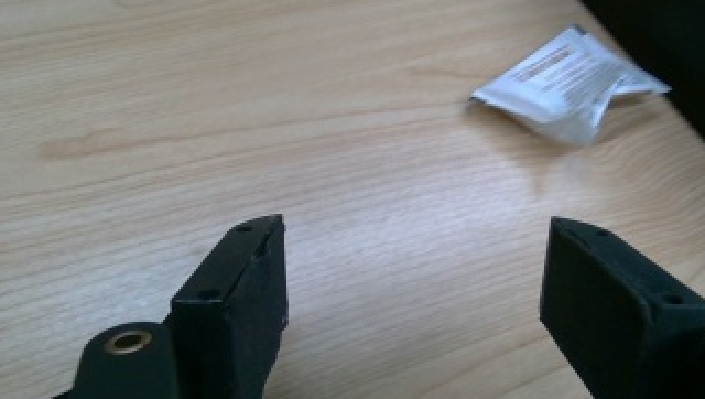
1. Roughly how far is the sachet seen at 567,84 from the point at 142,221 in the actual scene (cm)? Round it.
It's about 14 cm.
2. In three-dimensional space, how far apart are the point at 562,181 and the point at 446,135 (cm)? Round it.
Somewhere around 4 cm.
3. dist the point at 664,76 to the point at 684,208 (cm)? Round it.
About 6 cm apart.
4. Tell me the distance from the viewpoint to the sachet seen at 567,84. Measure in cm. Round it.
16 cm, roughly.
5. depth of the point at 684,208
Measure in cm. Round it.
That's 15 cm.
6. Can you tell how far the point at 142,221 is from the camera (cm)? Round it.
Somewhere near 13 cm.
